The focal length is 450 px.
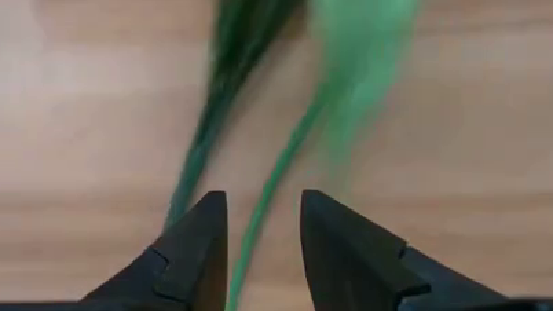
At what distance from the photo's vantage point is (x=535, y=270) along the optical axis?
15.6cm

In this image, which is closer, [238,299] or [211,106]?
[211,106]

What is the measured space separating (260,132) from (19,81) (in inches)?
3.29

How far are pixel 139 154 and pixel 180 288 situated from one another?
0.311 ft

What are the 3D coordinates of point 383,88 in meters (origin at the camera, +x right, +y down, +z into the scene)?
(0.032, -0.020, 0.138)

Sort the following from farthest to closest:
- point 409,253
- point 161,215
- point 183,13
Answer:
point 161,215
point 183,13
point 409,253

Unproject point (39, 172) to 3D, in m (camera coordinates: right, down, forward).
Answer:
(-0.085, 0.006, 0.152)

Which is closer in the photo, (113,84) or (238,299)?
(113,84)

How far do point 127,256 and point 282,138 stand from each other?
0.074 metres

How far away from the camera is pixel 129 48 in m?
0.137

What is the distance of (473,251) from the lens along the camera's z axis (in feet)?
0.507

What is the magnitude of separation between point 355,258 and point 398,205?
0.262 ft

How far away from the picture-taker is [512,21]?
130 mm

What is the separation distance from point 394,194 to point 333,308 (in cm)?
7.1

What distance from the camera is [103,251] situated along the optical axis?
162mm

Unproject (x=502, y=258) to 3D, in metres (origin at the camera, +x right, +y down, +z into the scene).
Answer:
(0.073, 0.033, 0.155)

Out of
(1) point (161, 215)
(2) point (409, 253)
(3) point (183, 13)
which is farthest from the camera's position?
(1) point (161, 215)

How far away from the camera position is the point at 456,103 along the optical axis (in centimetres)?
13.9

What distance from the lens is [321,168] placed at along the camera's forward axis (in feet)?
0.484

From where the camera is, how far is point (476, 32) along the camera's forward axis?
132 millimetres

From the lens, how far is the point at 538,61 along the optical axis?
134 millimetres

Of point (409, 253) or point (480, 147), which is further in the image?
point (480, 147)

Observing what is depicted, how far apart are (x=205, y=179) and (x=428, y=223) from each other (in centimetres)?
7.4
